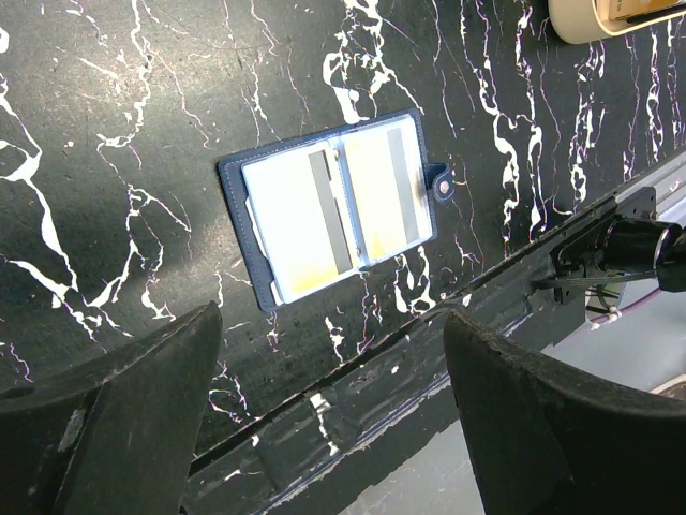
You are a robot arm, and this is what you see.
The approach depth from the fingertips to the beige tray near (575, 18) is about 30 cm.
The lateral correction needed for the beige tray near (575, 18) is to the right.
